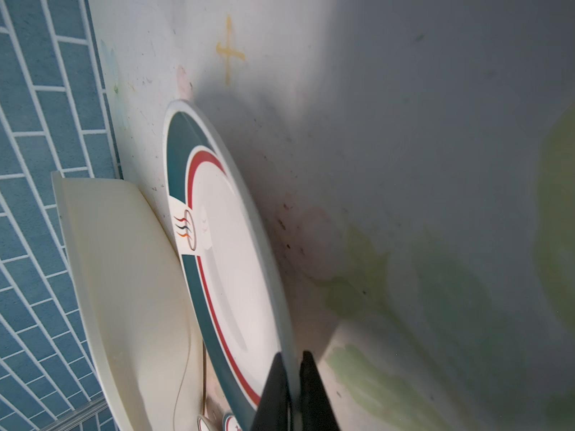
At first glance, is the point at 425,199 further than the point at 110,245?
No

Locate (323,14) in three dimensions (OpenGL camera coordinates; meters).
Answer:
(0.011, 0.057, -0.076)

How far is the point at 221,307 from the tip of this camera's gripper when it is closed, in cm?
10.5

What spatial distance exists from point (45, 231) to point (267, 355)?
0.56 m

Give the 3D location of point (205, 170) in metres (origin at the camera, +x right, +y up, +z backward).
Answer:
(-0.050, 0.025, -0.148)

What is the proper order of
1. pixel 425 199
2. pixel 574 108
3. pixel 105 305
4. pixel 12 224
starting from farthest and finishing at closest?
1. pixel 12 224
2. pixel 105 305
3. pixel 425 199
4. pixel 574 108

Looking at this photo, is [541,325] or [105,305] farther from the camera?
[105,305]

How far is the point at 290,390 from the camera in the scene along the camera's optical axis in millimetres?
73

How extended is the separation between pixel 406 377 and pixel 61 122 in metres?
0.56

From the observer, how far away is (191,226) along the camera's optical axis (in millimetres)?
185

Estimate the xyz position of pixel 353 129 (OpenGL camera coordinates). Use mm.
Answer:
(21, 25, -76)

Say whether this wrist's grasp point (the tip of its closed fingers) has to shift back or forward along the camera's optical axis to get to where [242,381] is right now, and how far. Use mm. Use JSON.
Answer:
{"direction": "forward", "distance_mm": 61}

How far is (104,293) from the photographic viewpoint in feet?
0.68

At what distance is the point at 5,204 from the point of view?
0.41 metres

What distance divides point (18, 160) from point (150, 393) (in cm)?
42.1

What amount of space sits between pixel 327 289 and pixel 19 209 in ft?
1.91

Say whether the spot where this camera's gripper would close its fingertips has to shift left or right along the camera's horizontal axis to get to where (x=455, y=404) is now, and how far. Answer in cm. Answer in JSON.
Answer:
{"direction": "right", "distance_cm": 4.9}

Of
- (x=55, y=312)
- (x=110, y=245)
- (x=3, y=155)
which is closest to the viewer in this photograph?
(x=110, y=245)

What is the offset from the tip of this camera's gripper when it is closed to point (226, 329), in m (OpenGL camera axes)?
(-0.045, -0.026, -0.085)

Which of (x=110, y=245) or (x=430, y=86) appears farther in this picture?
(x=110, y=245)

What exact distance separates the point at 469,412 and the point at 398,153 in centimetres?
7.1

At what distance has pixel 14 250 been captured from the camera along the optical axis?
1.486 feet

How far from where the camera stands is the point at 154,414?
243mm

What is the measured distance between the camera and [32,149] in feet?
1.31

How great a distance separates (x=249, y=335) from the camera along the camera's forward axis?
0.509ft

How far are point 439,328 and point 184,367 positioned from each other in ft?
0.89

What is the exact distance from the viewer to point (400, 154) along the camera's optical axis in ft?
0.22
